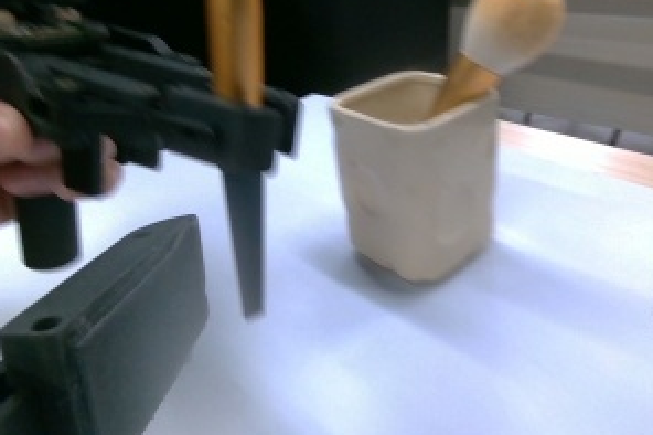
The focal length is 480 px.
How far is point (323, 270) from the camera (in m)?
0.324
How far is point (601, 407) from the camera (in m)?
0.218
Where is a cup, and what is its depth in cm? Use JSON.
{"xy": [415, 160], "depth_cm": 25.0}
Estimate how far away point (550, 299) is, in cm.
28.0
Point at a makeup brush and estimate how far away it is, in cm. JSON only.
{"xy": [512, 23], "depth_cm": 24.0}
